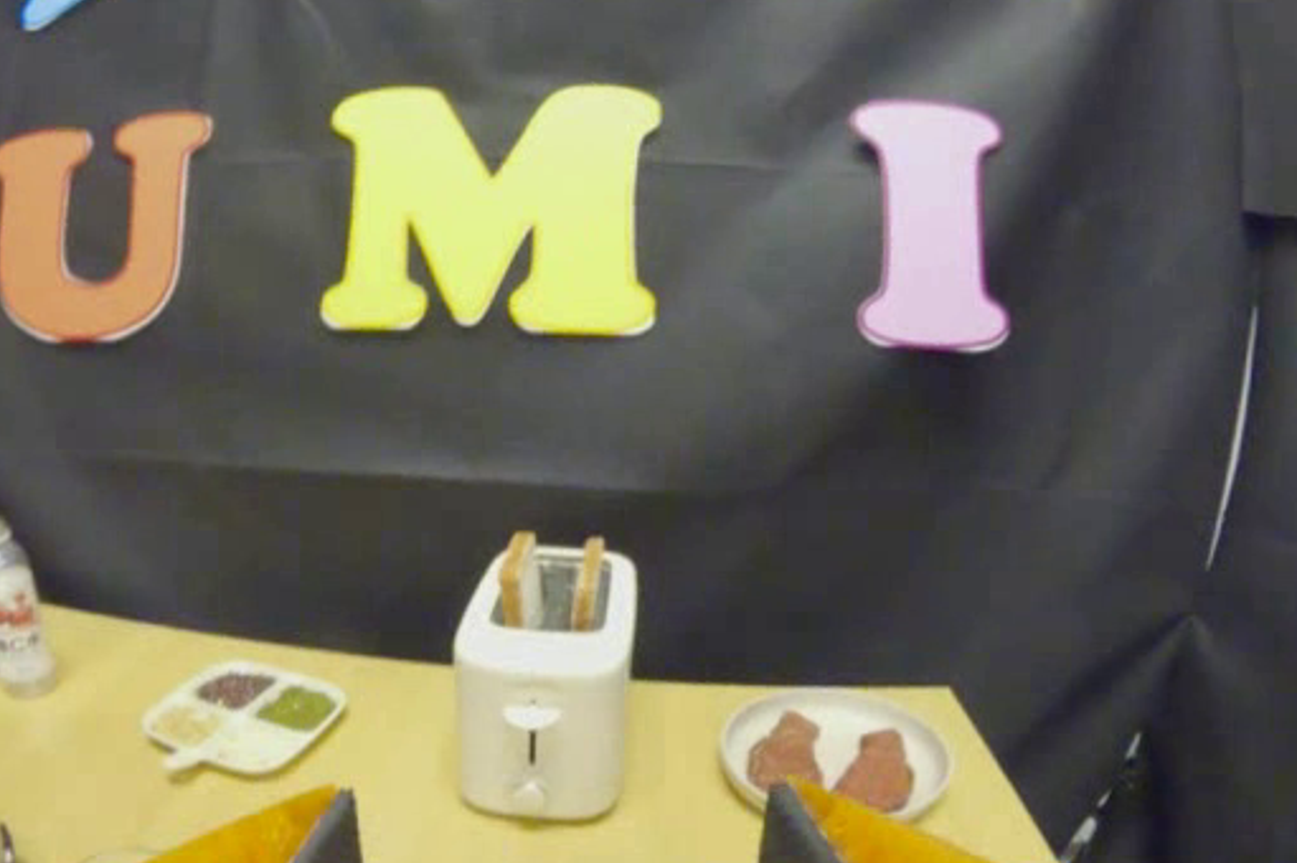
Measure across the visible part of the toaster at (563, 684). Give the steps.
Real size ~ 11.7 cm
Opposite edges: (458, 684), (628, 684)
Size in the image = 628 - 458 = 170 px
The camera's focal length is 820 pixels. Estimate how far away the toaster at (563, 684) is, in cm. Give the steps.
Distance from the camera = focal length * real size / size in the image = 820 * 11.7 / 170 = 56.4 cm
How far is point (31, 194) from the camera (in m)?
0.796
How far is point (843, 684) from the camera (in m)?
0.903
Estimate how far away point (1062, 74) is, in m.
0.711
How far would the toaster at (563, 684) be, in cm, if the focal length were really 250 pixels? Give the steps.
Distance from the camera = focal length * real size / size in the image = 250 * 11.7 / 170 = 17.2 cm
